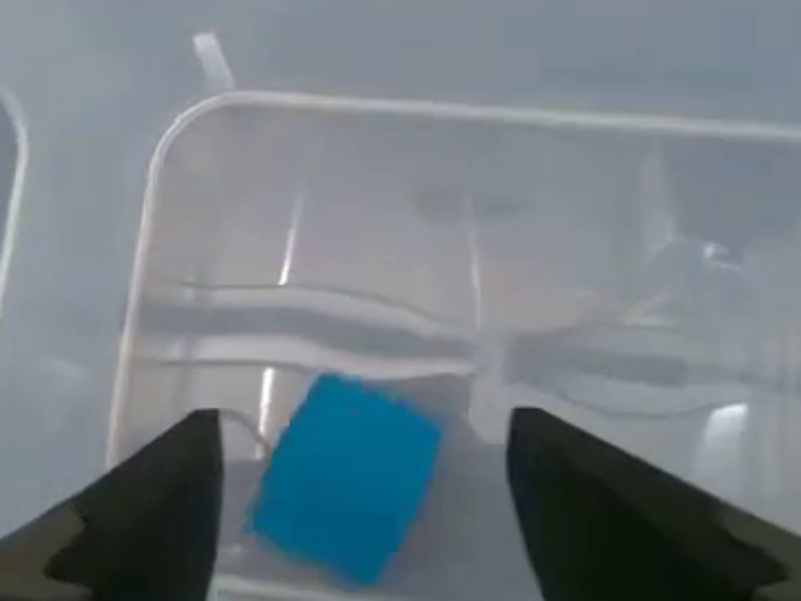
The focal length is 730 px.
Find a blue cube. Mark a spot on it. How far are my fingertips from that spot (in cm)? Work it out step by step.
Where the fingertips would meet: at (363, 437), depth ≈ 10.9 cm
Blue cube: at (344, 476), depth ≈ 15.4 cm
Forward = object depth - fingertip depth = 15.4 - 10.9 = 4.5 cm
Right of the fingertips ≈ 0.0 cm
Down from the fingertips ≈ 1.6 cm
Distance = √(forward² + right² + down²) = √(4.5² + 0.0² + 1.6²) = 4.8 cm
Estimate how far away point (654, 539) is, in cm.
6.9
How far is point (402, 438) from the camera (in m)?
0.157
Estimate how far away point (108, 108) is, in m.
0.163
